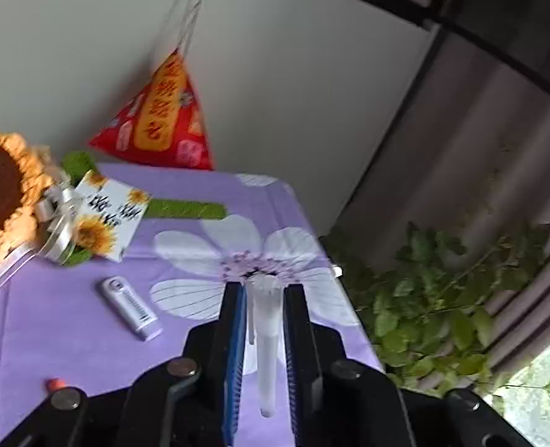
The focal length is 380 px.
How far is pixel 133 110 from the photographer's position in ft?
1.851

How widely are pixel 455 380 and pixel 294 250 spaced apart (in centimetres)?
44.1

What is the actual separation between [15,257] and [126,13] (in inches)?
17.10

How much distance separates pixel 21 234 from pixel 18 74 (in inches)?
14.75

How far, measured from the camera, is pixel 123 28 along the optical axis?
538 millimetres

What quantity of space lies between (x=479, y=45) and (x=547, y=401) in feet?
2.432

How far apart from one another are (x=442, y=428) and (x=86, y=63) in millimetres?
688

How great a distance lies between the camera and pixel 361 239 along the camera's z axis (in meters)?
1.089

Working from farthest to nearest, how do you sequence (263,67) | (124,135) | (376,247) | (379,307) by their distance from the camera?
1. (376,247)
2. (263,67)
3. (379,307)
4. (124,135)

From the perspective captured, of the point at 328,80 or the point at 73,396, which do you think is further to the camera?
the point at 328,80

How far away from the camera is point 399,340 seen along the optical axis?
0.601 meters

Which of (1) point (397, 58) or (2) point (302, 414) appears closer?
(2) point (302, 414)

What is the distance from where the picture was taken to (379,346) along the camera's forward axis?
0.681 metres

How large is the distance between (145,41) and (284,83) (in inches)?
11.48

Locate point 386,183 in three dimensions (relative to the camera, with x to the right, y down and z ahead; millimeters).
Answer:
(303, -107, 993)

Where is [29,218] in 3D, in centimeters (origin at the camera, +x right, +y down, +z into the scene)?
(-26.5, -0.1, 34.9)

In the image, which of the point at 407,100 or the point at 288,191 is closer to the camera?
the point at 288,191

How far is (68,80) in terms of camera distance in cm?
56.4

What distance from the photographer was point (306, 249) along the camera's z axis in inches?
20.40

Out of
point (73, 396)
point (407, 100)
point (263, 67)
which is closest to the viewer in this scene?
point (73, 396)

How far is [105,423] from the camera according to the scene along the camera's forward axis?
70 millimetres

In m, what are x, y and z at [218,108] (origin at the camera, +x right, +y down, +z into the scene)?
(-0.111, -0.227, 0.719)

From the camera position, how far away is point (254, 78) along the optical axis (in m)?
0.700
